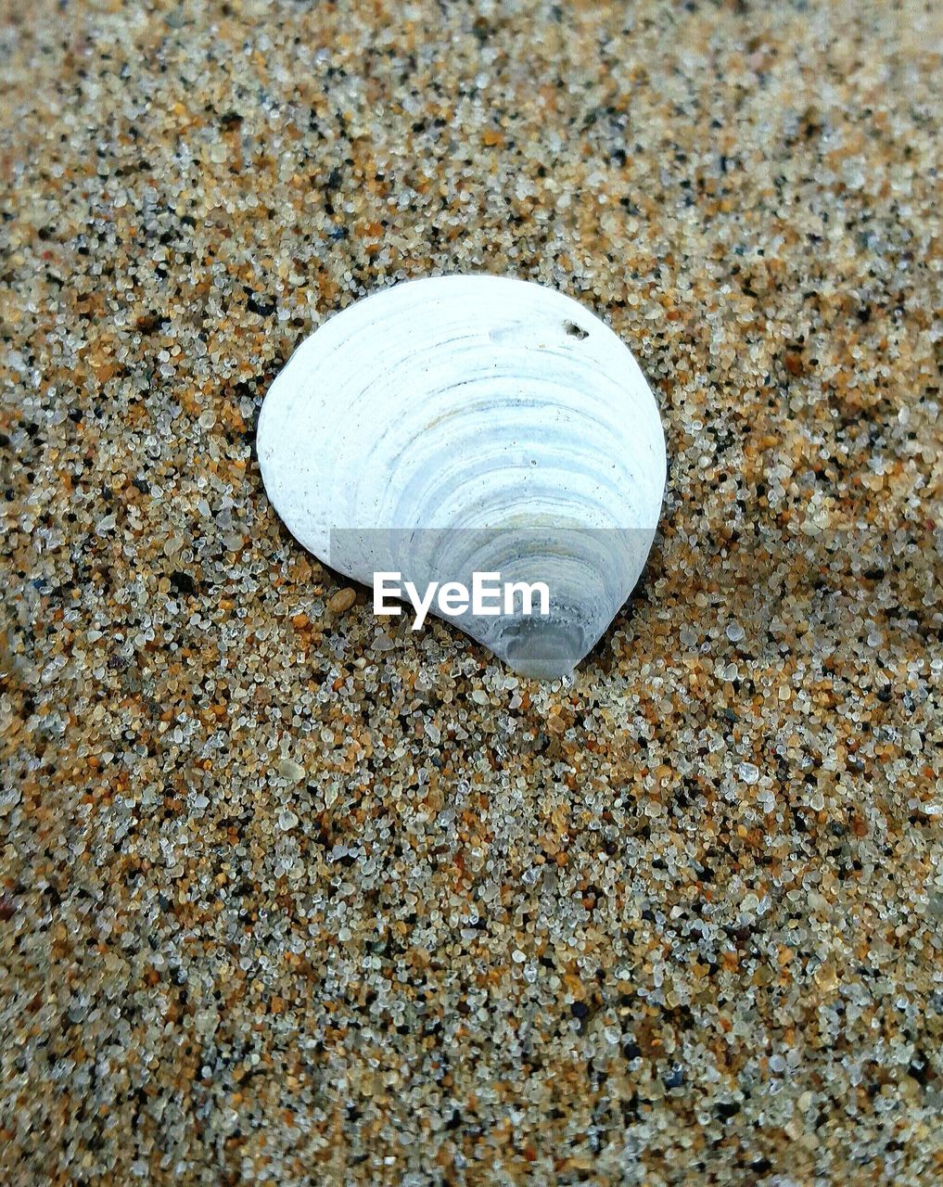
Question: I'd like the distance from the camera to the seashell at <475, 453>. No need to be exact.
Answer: Its depth is about 60 millimeters.

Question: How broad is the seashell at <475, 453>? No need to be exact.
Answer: Looks like 21 millimeters.

